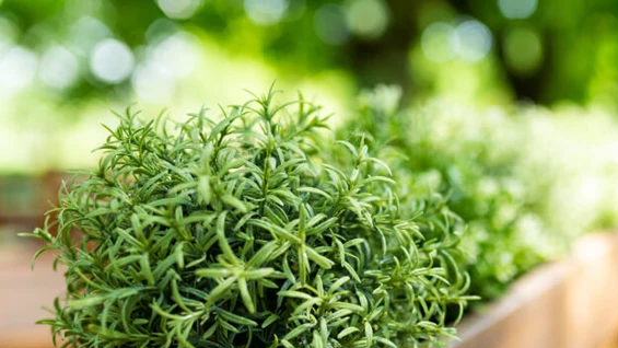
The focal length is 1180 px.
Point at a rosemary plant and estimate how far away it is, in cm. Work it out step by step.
Position in the image: (251, 255)
Opposite edges: (34, 232), (467, 278)
Apparent size = sqrt((467 - 34)^2 + (278 - 232)^2) = 435 px
Actual size ≈ 25.0 cm
Distance from the camera = focal length * actual size / apparent size = 1180 * 25.0 / 435 = 67.8 cm
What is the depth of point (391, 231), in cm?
69.9
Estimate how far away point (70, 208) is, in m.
0.68
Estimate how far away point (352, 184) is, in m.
0.68
